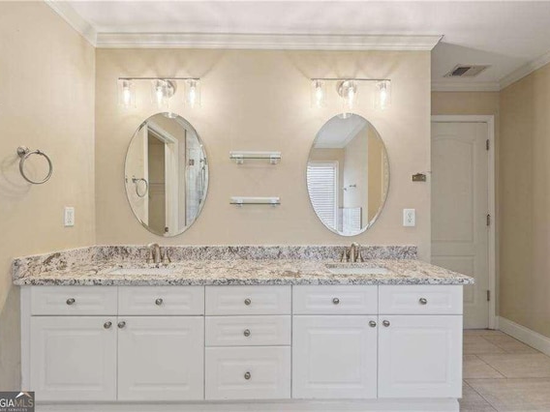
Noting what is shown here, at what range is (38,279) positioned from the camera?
192 cm

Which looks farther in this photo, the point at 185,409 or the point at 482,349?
the point at 482,349

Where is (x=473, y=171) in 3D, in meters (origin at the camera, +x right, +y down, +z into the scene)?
(1.90, -0.33, 3.51)

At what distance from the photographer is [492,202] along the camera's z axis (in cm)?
349

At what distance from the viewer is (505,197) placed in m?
3.39

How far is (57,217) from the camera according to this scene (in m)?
2.19

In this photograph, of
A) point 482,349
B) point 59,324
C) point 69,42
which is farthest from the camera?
point 482,349

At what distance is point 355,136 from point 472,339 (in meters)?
2.17

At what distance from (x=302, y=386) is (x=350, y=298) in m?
0.53

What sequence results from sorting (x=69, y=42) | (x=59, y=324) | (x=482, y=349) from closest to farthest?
1. (x=59, y=324)
2. (x=69, y=42)
3. (x=482, y=349)

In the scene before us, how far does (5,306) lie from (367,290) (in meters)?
1.82

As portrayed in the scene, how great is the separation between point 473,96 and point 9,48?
3606 millimetres

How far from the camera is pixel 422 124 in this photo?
2.54 metres

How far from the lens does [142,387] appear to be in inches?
76.6

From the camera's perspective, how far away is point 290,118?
2553 mm

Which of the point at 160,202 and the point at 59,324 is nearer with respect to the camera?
the point at 59,324

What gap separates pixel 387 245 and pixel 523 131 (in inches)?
68.7

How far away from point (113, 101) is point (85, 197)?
69cm

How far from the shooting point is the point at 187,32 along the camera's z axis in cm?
247

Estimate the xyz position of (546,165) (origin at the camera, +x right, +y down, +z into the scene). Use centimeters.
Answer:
(214, -32, 287)

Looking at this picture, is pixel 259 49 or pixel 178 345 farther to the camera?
pixel 259 49

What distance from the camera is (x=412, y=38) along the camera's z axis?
8.18 feet

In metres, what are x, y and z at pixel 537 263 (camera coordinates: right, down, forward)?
(2.15, 0.47, 2.99)
